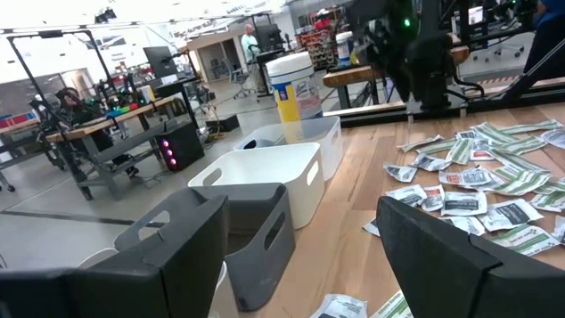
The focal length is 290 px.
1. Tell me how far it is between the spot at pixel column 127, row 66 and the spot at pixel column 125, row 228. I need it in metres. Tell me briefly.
I'd say 3.57 meters.
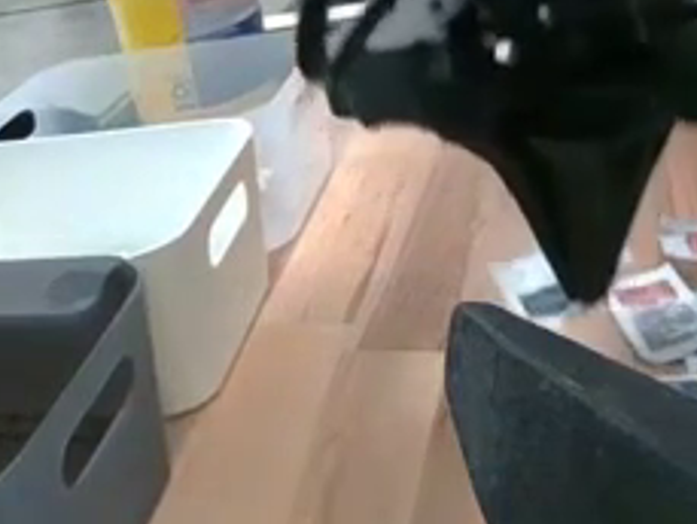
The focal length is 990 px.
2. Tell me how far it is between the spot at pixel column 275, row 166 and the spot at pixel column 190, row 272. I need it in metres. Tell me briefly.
I'd say 0.14 meters.
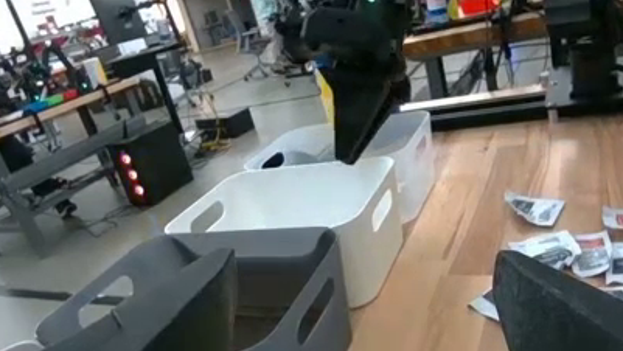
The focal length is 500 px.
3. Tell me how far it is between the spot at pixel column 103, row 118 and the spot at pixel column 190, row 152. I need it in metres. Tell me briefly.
I'd say 0.88 meters.
